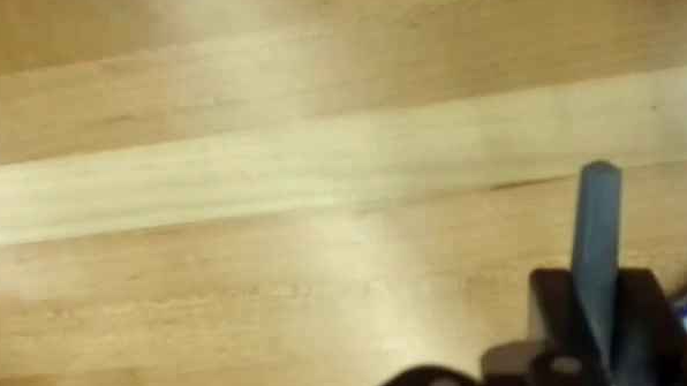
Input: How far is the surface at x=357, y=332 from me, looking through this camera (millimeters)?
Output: Approx. 264 mm
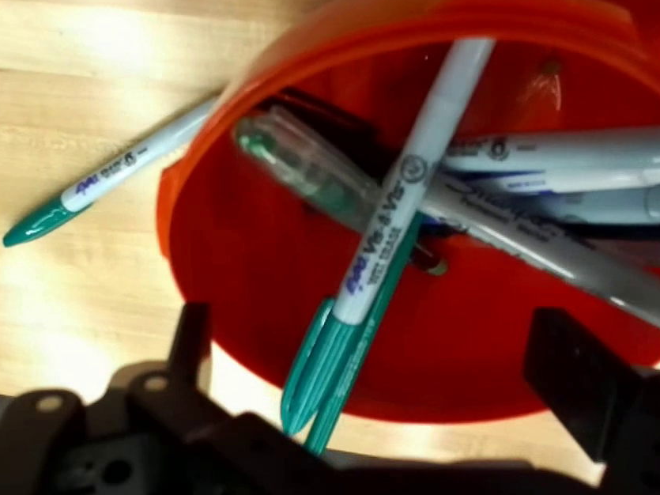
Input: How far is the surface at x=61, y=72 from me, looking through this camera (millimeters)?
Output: Approx. 208 mm
